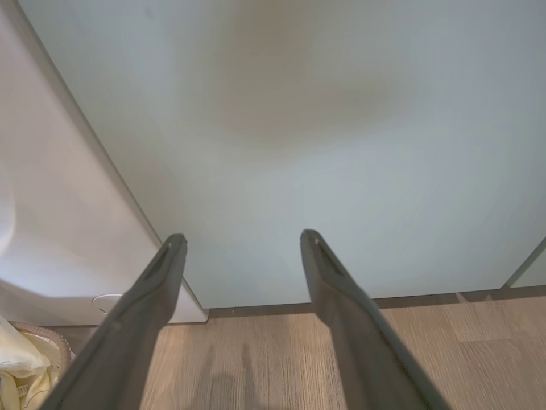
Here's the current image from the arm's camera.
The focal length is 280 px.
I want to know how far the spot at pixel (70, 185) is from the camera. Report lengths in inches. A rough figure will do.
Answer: 9 inches
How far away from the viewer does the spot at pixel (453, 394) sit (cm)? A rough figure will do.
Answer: 39 centimeters
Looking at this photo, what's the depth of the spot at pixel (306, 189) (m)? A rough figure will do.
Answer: 0.25 meters
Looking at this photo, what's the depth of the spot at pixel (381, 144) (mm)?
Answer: 222 millimeters
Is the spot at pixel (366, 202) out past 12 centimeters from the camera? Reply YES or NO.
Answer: YES
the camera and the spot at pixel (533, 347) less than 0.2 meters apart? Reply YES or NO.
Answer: NO
